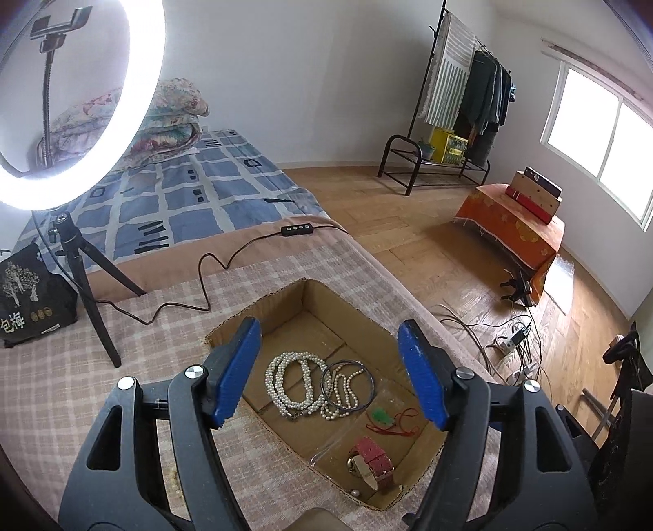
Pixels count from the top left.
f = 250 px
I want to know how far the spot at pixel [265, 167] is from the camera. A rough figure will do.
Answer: 84 centimeters
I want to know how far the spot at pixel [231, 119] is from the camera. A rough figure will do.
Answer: 125 centimeters
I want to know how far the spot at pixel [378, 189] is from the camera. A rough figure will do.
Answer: 169 centimeters
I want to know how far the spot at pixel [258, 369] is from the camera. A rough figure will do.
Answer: 28 centimeters
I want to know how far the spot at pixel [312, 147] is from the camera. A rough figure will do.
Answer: 169 centimeters
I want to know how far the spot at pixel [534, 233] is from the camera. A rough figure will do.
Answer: 107 centimeters
